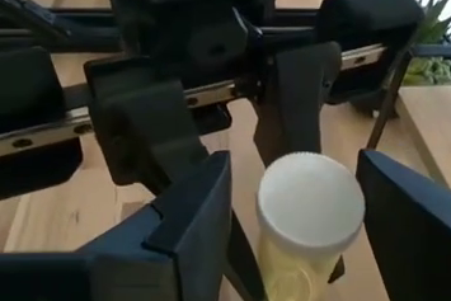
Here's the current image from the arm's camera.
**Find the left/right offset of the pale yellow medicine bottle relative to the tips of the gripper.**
0.1 cm right

